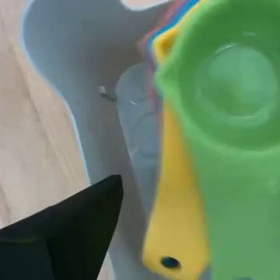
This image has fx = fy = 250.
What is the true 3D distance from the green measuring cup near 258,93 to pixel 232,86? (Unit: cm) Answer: 1.0 cm
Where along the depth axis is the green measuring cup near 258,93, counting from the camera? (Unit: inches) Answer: 3.5 in
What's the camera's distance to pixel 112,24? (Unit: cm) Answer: 12.2 cm
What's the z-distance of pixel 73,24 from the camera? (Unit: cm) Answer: 11.2 cm
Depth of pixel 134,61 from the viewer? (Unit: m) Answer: 0.163 m
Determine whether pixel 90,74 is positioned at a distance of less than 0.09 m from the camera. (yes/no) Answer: no
